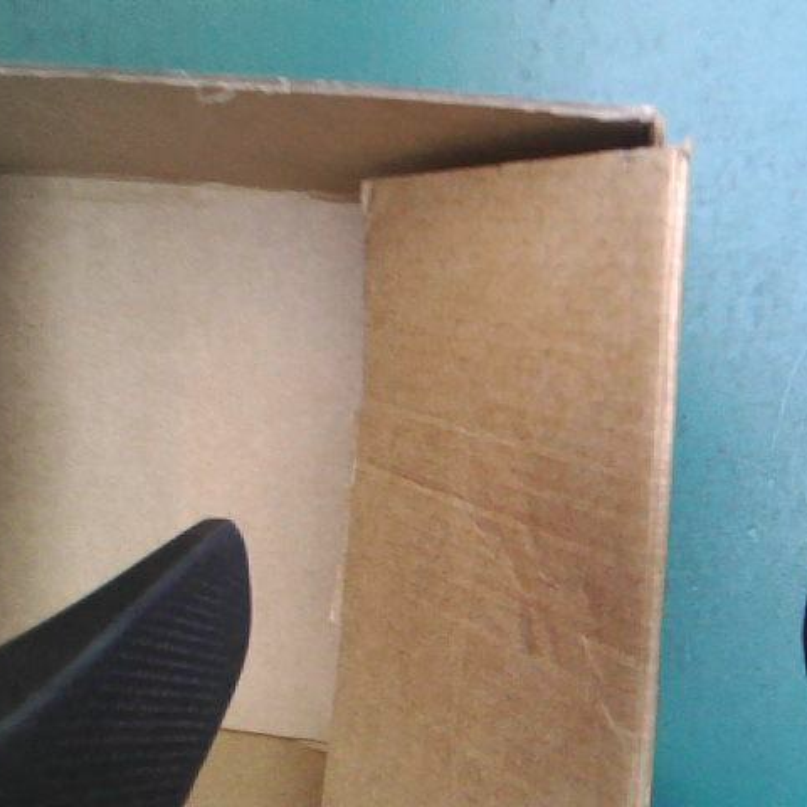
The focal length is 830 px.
tool tip to the box at pixel (419, 446), distance please
(A) 1.7 cm (B) 4.7 cm (C) 2.8 cm (D) 8.0 cm
D
